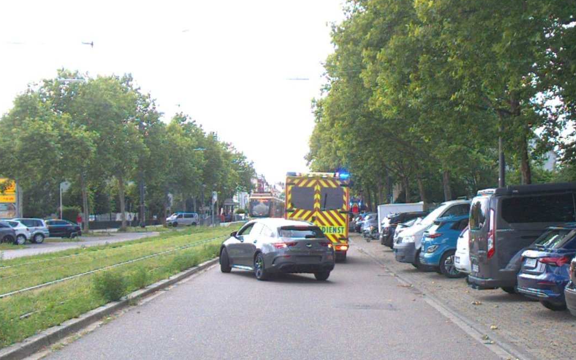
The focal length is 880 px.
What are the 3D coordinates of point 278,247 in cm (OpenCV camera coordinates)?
(-23, 151, 2091)

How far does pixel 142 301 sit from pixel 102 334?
12.6 feet

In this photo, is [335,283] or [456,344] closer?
[456,344]

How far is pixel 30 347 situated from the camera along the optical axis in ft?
32.4

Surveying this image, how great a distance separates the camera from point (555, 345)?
10290mm

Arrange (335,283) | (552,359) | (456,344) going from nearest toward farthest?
(552,359), (456,344), (335,283)

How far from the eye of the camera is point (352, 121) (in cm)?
5799

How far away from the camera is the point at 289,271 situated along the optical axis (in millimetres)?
21059

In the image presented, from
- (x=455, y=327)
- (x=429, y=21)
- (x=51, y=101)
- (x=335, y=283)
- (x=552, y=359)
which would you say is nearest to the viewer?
(x=552, y=359)

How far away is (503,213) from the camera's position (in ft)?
52.4

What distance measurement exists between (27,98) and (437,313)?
163 feet

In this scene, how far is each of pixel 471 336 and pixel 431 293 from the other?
21.7 ft

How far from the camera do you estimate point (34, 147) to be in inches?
2229

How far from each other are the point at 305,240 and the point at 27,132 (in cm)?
3940

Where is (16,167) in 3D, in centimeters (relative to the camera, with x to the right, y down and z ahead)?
(-1700, -69, 5742)

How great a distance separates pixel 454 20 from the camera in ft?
58.4

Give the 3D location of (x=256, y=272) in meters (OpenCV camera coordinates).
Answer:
(-0.85, 2.42, 24.39)

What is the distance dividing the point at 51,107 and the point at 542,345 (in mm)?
67207

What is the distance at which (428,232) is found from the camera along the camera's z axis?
899 inches

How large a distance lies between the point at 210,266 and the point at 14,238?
2902 cm

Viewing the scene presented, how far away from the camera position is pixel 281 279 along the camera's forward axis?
21.7 metres

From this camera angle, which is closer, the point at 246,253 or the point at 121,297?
the point at 121,297

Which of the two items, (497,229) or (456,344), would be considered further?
(497,229)
